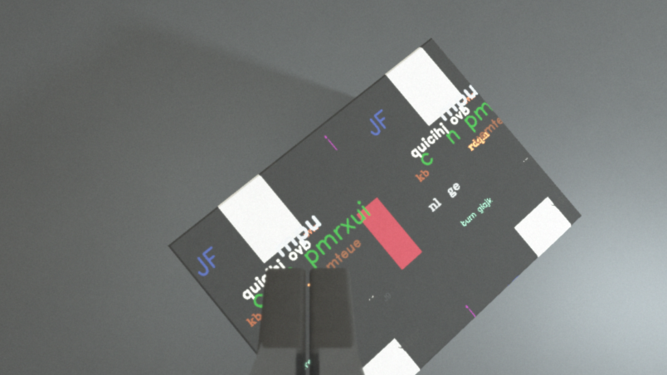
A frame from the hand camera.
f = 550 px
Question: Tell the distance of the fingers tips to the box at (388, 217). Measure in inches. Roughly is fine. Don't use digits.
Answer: Five inches.

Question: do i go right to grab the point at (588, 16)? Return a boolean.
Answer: True

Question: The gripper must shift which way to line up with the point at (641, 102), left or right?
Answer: Right.

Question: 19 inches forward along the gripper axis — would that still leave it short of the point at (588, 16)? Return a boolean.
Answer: False

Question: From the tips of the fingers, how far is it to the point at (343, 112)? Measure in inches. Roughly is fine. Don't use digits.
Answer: Five inches.

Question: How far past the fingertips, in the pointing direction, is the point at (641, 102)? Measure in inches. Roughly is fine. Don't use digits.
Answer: Ten inches.

